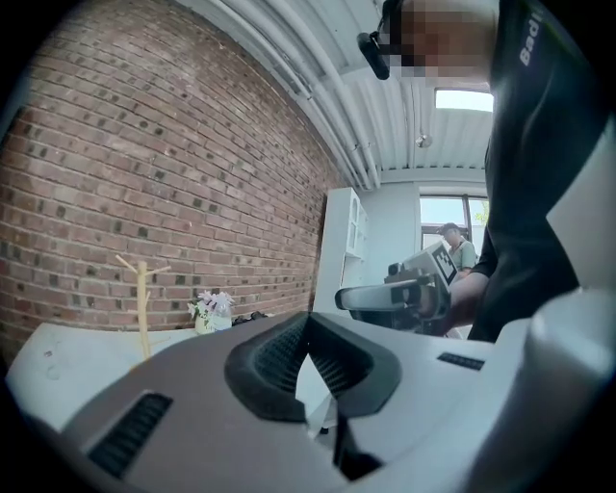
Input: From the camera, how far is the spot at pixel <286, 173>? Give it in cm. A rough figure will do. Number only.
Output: 104
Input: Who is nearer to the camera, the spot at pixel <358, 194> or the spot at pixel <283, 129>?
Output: spot at pixel <283, 129>
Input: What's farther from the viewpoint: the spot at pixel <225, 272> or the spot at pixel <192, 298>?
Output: spot at pixel <225, 272>
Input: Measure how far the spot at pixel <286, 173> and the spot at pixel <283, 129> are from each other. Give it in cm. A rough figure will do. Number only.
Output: 38
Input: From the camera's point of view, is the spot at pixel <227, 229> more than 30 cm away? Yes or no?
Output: yes
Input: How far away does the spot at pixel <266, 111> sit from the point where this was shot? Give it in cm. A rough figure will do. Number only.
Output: 80
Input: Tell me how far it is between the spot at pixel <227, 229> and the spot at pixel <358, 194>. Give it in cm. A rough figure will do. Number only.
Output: 245
